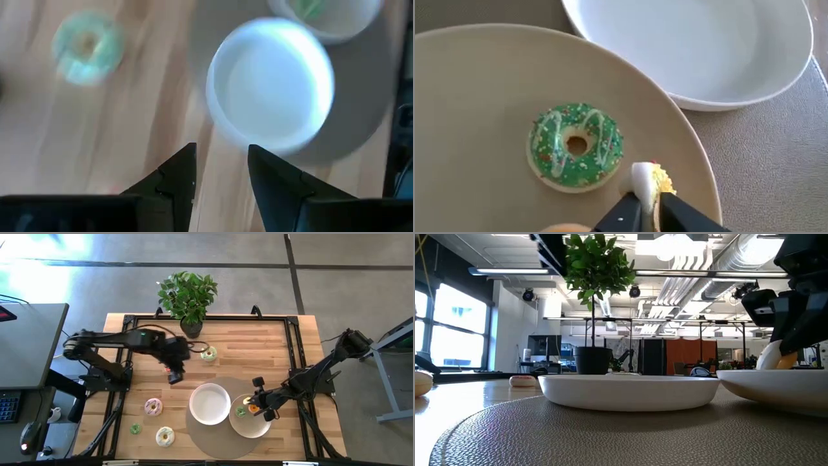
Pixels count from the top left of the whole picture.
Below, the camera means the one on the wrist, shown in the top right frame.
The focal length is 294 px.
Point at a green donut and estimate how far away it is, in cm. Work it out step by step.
Location: (575, 145)
Edges: (529, 147), (622, 147)
Span in pixels = 622 − 529 = 93 px
True span ≈ 4.8 cm
Depth = focal length × true span / span in pixels = 294 × 4.8 / 93 = 15.2 cm
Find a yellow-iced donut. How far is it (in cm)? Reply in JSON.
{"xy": [651, 185], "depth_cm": 10.3}
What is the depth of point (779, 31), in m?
0.238
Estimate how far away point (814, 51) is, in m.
0.255
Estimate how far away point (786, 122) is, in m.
0.215
